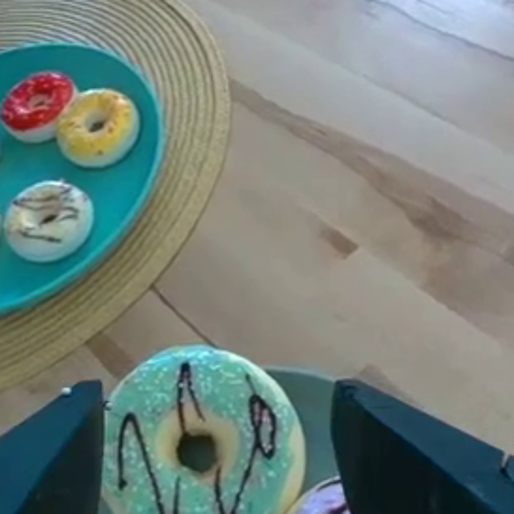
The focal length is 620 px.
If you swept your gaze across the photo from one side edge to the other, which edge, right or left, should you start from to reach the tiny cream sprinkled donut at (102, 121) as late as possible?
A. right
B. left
A
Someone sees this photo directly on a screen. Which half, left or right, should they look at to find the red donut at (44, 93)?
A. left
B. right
A
